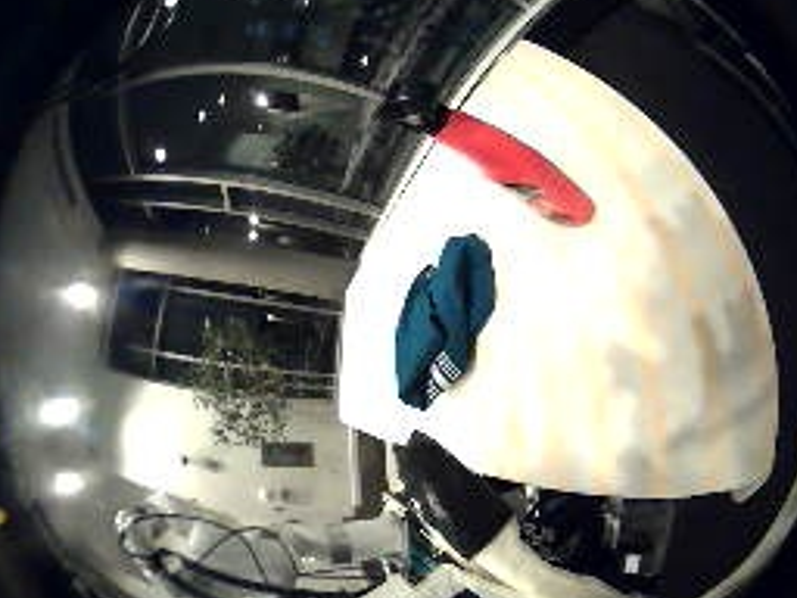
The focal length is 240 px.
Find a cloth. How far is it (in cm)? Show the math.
Location: (449, 300)
Edge pixels: (407, 403), (477, 237)
Apparent span = √((477 − 407)² + (403 − 237)²) = 180 px
True span ≈ 32.4 cm
Depth = focal length × true span ÷ apparent span = 240 × 32.4 ÷ 180 = 43.2 cm
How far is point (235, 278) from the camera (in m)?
2.507
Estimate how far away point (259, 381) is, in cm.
219.0
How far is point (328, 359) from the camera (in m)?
4.074
